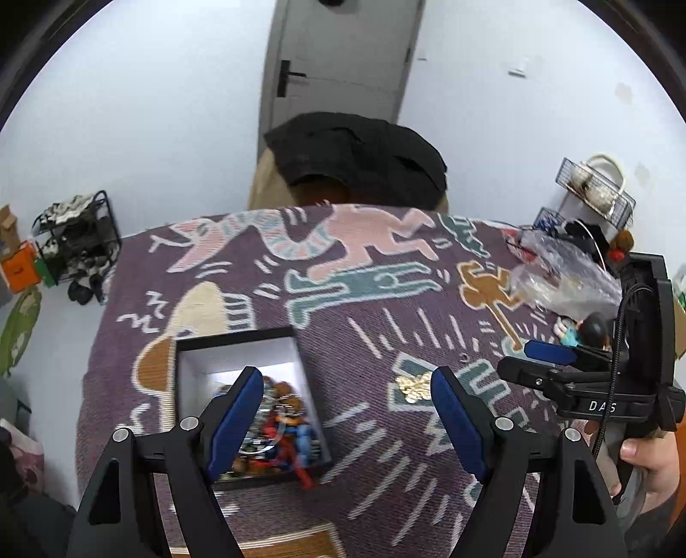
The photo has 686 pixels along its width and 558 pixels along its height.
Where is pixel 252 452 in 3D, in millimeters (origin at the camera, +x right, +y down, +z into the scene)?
(-67, 111, 159)

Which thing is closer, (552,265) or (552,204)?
(552,265)

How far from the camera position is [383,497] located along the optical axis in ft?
0.567

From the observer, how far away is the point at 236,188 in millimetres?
1464

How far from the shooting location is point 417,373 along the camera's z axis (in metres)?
0.267

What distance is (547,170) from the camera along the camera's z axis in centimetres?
68.2

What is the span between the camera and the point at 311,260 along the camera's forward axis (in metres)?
0.371

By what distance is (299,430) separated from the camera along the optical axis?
17.2cm

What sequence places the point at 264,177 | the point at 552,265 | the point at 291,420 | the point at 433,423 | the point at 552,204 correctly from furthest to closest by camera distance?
the point at 552,204 > the point at 264,177 > the point at 552,265 > the point at 433,423 > the point at 291,420

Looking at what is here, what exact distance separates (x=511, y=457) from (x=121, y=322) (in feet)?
1.190

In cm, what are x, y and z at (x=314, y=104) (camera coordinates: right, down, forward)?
(-18.1, -113.5, 123.6)

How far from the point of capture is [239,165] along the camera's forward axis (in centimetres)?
136.4

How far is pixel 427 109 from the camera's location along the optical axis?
3.868 feet

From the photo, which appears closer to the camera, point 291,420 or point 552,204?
point 291,420

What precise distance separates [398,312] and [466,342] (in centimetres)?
9.8

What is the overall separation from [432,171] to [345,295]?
48.8 cm

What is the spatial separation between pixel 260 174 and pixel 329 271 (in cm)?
37.0

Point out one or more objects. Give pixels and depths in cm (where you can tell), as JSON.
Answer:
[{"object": "figure-patterned woven tablecloth", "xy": [385, 300], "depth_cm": 33.9}, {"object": "shoe rack", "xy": [76, 240]}, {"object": "grey interior door", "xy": [343, 51]}]
